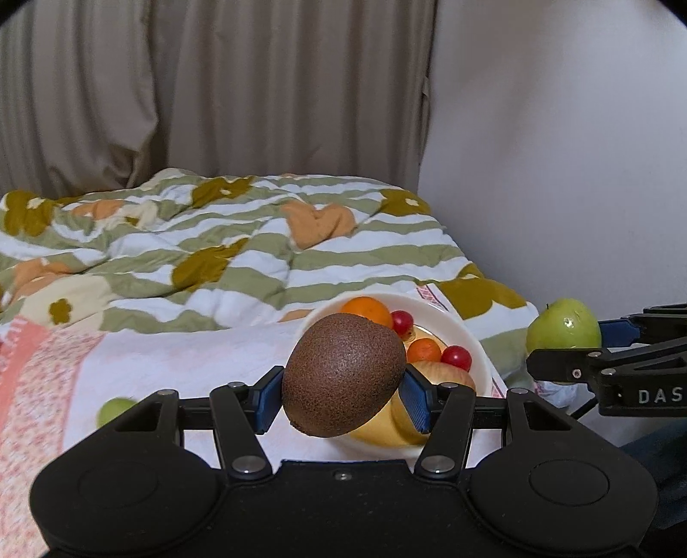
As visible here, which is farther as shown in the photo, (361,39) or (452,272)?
(361,39)

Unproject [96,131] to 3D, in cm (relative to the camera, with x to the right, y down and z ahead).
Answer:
(-97.8, -66.7, 85.3)

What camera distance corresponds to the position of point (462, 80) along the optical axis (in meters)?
0.900

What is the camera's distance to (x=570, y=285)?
2.218ft

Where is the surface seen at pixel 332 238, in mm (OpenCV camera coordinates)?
(-30, -172, 888)

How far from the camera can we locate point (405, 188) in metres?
1.392

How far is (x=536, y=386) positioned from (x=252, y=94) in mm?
1396

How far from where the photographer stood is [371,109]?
122.8 centimetres

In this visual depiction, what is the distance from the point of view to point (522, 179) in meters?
0.780

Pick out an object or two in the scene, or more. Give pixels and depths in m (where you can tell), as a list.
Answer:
- brown fuzzy kiwi (344, 374): 0.127 m
- small pale green fruit (115, 410)
- pale yellow-orange fruit (442, 372): 0.247 m

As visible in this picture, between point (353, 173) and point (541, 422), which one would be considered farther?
point (353, 173)

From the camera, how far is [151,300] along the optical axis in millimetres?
628

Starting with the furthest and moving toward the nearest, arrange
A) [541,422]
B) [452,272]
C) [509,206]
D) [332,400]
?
[509,206]
[452,272]
[332,400]
[541,422]

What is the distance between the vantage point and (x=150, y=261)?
2.309 ft

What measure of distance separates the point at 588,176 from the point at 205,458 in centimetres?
88.7

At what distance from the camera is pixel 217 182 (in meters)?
1.076

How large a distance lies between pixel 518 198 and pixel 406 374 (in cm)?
89.3

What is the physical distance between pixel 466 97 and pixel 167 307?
3.727 feet
